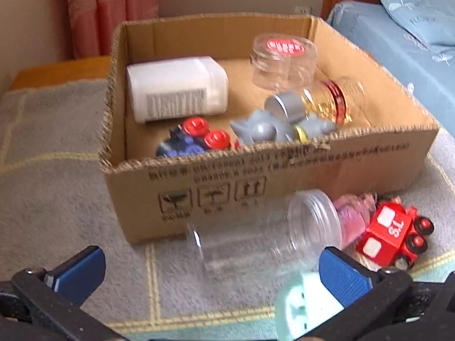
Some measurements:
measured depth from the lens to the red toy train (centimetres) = 20.9
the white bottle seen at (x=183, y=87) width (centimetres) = 8.4
